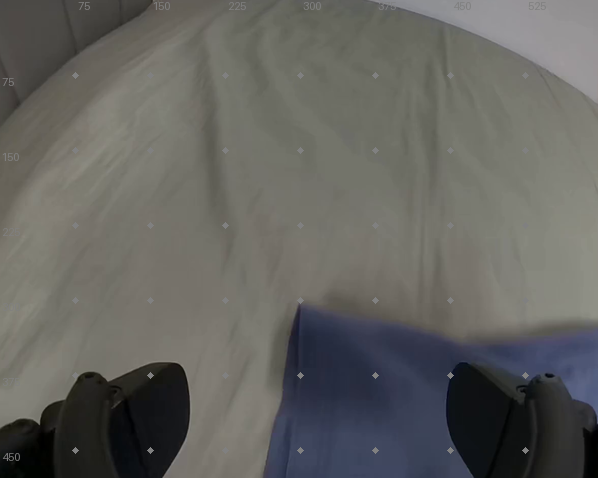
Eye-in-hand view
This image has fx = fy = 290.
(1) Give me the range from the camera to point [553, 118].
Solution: Close to 34.0 centimeters.
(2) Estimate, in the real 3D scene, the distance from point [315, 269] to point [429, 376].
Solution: About 9.3 centimeters apart.
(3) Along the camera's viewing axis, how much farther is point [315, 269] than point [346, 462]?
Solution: Estimated 5.7 centimeters.
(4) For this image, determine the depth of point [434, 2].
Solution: About 49.9 centimeters.
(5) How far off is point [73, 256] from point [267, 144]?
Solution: Approximately 17.2 centimeters.
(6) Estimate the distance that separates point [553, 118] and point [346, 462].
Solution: Close to 57.5 centimeters.
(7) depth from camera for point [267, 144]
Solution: It's roughly 22.7 centimeters from the lens.
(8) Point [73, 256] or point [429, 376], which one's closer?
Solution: Point [429, 376] is in front.
